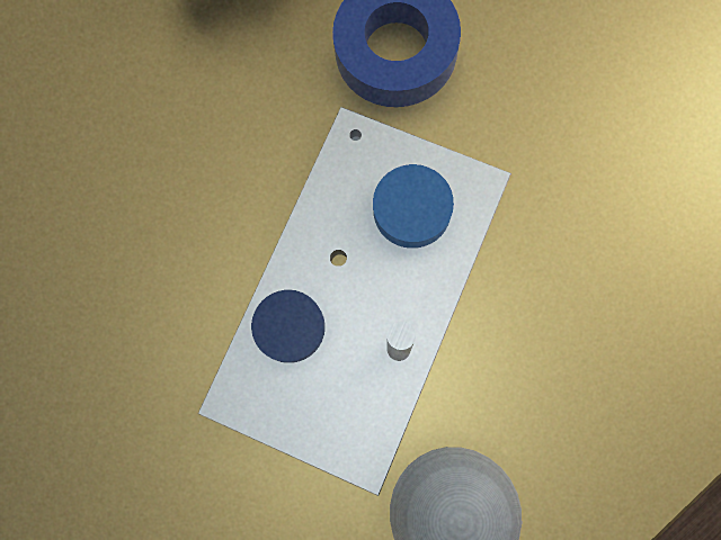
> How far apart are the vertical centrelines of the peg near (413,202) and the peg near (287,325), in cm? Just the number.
8.1
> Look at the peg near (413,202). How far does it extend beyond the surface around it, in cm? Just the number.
1.3
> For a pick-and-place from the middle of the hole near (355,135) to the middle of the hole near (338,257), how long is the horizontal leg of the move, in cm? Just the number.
6.3
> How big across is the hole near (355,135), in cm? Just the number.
0.6
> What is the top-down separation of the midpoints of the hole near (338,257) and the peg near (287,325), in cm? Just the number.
4.0
